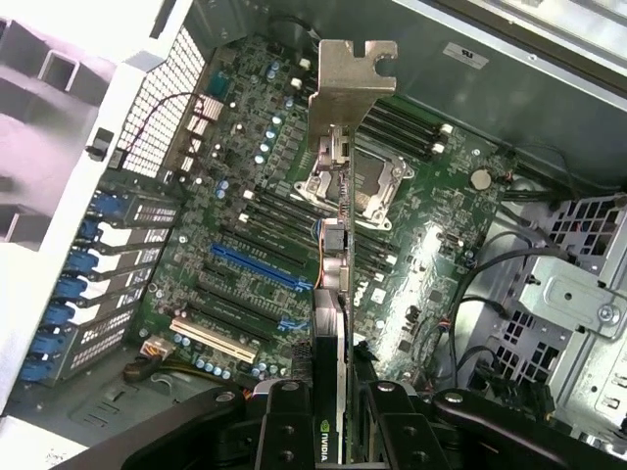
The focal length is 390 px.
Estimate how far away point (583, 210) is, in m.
0.357
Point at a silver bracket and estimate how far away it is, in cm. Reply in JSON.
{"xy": [562, 294], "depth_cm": 30.1}
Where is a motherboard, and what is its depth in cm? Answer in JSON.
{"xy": [227, 299], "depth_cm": 37.7}
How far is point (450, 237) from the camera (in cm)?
37.2
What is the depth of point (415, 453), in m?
0.076
